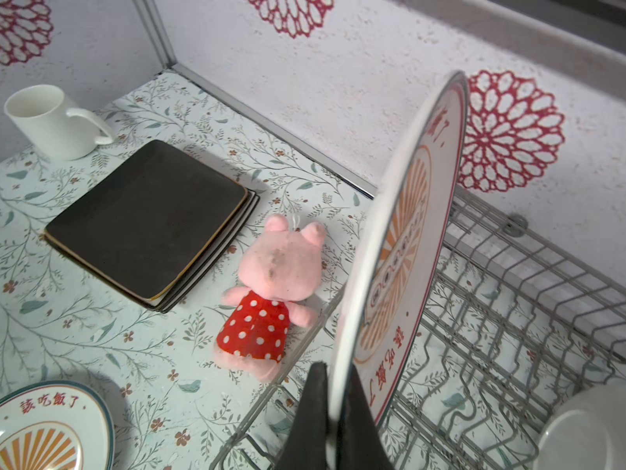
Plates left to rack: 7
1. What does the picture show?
A gripper holds a decorated plate near a wire rack, with a mug, other plates and a pink plush toy on a floral surface.
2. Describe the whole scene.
A dark gripper holds a white plate with an orange and red design on edge, near a metal wire rack. On the floral-patterned surface are a white mug, a stack of dark square plates, a pink plush toy in a red polka-dot dress and another round plate. Behind them is a pale wall with red flower-like patterns.
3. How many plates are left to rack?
7 plates
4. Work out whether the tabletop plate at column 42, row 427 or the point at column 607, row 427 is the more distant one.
tabletop plate
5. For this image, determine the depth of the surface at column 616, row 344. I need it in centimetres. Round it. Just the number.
37
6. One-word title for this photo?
Dishes
